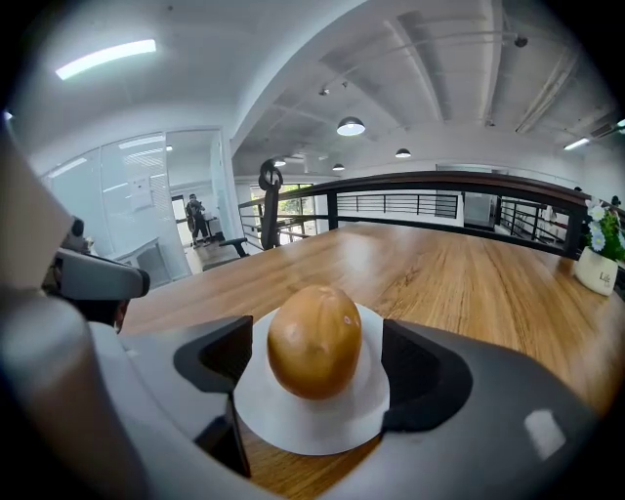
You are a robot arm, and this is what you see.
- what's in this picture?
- A robot gripper's jaws are on either side of a rounded orange-brown item on a white plate, on a wooden table in a bright office space.
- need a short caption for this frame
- Gripper reaching for a rounded item
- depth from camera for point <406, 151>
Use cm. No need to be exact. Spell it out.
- three hundred sixty-one centimetres
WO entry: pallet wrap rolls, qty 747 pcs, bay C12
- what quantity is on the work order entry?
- 747 pcs
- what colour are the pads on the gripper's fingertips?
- The fingertip pads are black.
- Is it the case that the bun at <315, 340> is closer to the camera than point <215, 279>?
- yes
